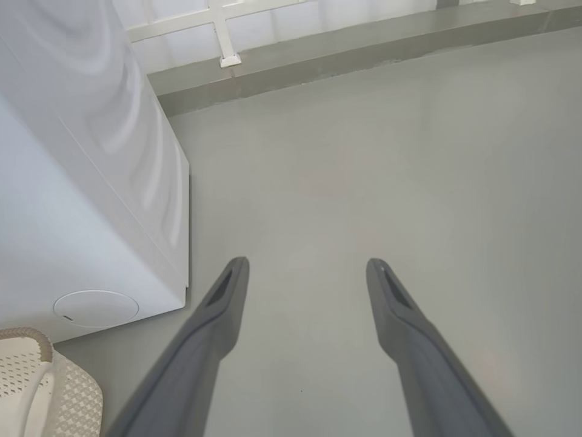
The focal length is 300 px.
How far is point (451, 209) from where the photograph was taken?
582mm

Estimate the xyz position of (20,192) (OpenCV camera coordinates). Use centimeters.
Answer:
(-26.3, -2.6, 29.2)

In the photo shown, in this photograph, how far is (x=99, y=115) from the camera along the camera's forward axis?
377 mm

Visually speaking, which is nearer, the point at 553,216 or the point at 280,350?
the point at 280,350

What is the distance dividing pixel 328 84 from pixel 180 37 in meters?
0.55

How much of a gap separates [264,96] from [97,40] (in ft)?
2.16

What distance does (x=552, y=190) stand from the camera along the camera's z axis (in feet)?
1.88

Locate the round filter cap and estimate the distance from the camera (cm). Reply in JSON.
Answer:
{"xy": [96, 308], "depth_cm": 43.5}

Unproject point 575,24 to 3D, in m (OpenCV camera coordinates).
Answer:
(1.035, -0.711, 1.063)

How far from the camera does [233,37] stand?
116.2 cm

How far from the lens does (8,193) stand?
28.9 cm

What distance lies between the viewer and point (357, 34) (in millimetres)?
1134

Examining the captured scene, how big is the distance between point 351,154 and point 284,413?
0.58 meters

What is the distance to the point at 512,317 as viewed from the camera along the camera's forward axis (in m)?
0.42

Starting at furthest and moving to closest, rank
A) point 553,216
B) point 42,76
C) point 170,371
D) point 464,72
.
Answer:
1. point 464,72
2. point 553,216
3. point 42,76
4. point 170,371

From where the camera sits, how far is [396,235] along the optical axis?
55.9cm

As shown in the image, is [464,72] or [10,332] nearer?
[10,332]

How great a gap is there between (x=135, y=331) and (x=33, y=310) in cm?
14.4
